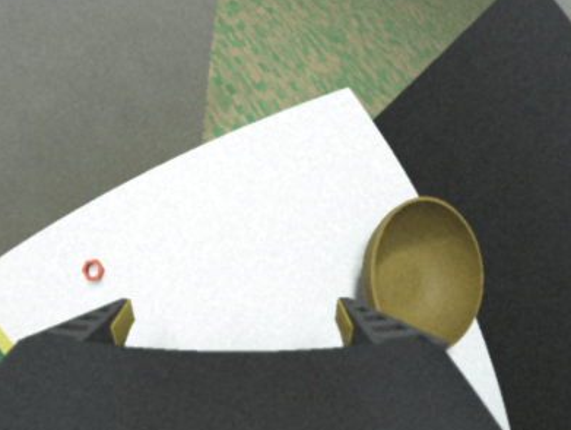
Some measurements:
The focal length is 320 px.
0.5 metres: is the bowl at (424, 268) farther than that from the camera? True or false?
false
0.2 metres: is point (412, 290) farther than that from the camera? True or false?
true
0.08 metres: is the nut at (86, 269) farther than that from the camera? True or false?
true
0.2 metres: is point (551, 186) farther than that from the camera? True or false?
true
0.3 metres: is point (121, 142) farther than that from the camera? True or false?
true
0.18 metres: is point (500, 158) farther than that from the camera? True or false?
true
